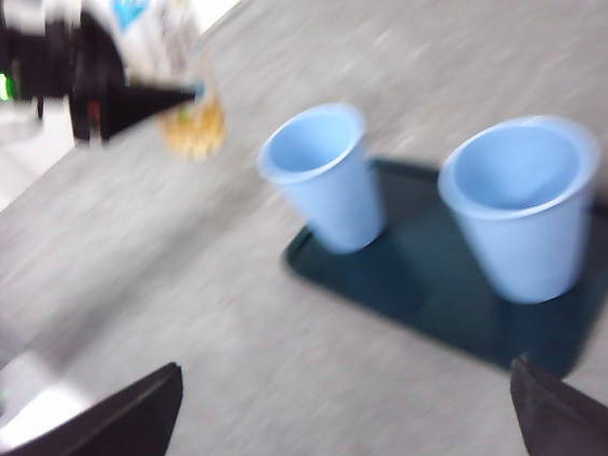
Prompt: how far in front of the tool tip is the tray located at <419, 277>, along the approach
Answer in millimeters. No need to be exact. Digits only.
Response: 257

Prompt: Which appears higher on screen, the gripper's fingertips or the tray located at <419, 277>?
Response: the tray located at <419, 277>

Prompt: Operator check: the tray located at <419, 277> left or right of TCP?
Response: right

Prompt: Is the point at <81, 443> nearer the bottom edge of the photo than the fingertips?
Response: yes

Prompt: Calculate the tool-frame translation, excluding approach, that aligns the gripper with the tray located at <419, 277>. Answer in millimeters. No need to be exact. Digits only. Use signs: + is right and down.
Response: [59, 84]

